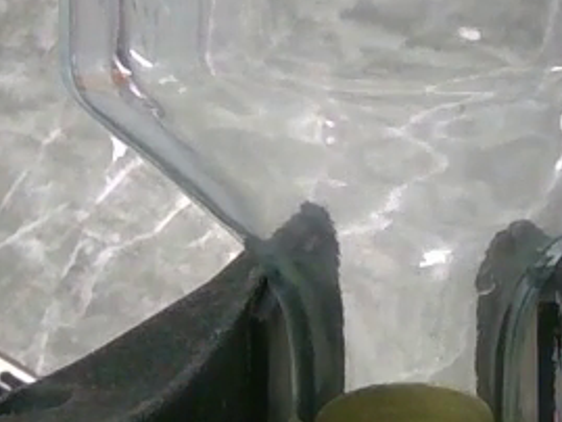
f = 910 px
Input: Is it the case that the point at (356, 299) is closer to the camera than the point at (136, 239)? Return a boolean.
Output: True
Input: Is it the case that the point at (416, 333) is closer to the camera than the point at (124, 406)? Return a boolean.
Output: False
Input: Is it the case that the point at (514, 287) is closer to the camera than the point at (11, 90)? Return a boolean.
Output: True
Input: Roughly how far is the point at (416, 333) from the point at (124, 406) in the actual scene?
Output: Roughly 4.3 centimeters.
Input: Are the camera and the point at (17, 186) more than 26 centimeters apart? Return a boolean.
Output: True
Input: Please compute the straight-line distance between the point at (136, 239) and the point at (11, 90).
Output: Roughly 9.1 centimeters.
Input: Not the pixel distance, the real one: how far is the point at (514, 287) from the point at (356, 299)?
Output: Roughly 1.9 centimeters.
